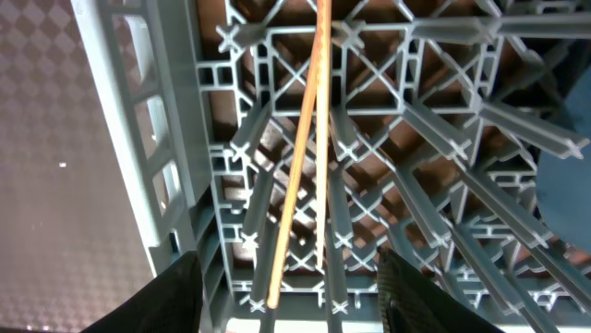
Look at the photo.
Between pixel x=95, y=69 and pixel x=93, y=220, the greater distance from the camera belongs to pixel x=93, y=220.
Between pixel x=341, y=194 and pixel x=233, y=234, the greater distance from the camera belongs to pixel x=233, y=234.
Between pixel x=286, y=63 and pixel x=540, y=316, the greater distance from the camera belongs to pixel x=540, y=316.
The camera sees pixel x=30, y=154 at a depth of 10.1 in.
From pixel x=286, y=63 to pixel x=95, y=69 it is 4.4 in.
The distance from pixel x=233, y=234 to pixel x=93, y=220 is 5.4 in.
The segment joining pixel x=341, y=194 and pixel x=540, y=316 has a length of 7.5 in.
